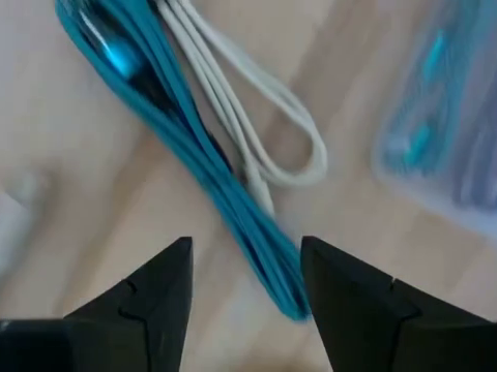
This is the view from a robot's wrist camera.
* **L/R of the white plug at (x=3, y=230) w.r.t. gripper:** Left.
